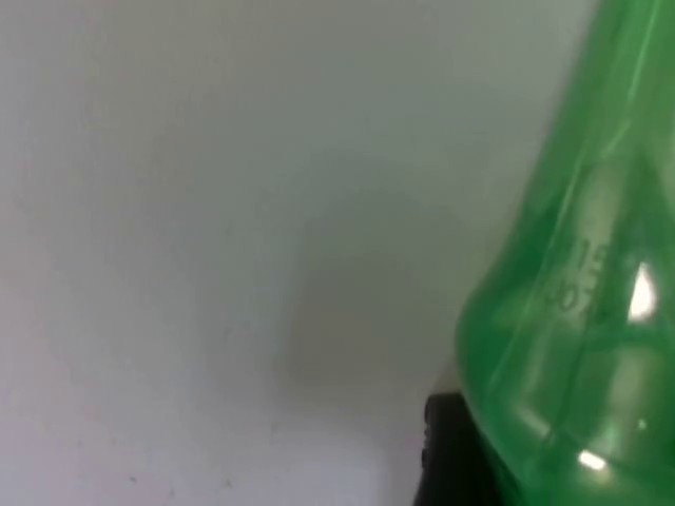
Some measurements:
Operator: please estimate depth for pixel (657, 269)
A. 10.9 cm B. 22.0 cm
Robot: A.
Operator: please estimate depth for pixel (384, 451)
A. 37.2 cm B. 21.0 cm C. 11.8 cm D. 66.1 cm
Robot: C.
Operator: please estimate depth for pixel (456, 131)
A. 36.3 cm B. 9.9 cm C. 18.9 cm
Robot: B.
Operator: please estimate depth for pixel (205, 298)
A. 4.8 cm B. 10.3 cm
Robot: B.
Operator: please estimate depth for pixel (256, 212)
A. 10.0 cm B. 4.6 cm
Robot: A.
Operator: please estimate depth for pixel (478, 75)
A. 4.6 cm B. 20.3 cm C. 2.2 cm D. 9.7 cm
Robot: D.
